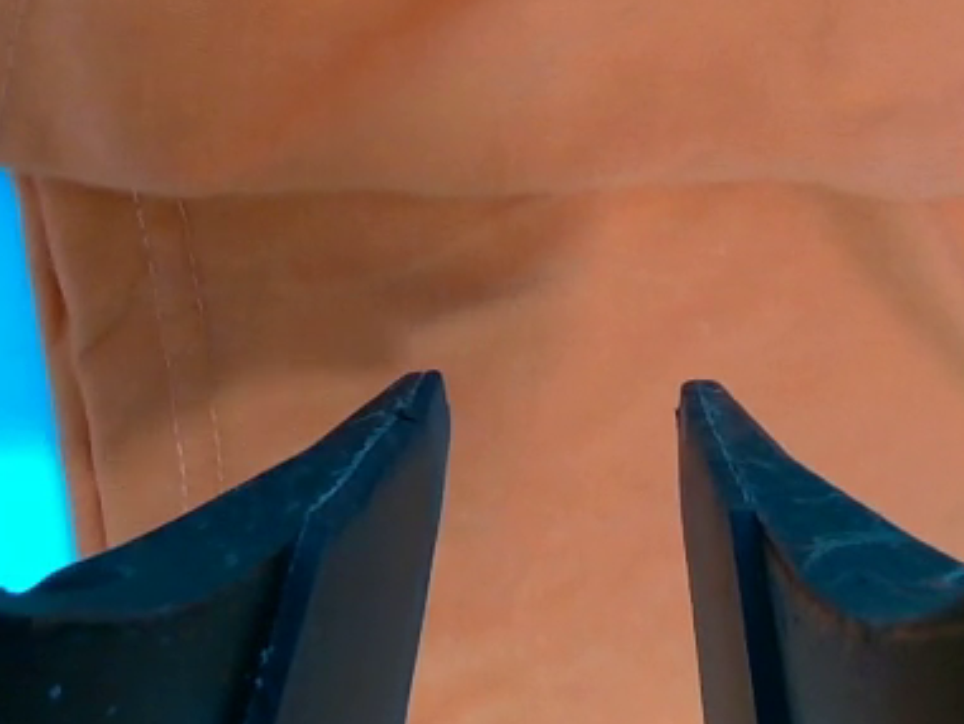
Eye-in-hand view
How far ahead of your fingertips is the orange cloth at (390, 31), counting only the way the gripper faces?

33mm along the approach axis.

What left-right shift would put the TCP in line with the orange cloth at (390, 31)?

Something like 23mm to the left.

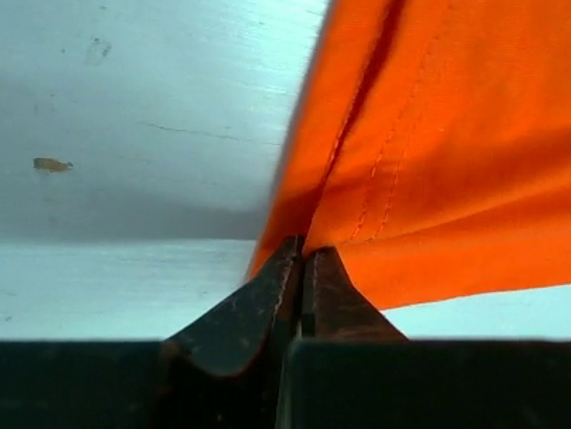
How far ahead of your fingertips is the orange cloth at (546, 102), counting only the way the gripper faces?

26mm along the approach axis.

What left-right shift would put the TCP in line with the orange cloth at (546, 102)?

Something like 61mm to the right.

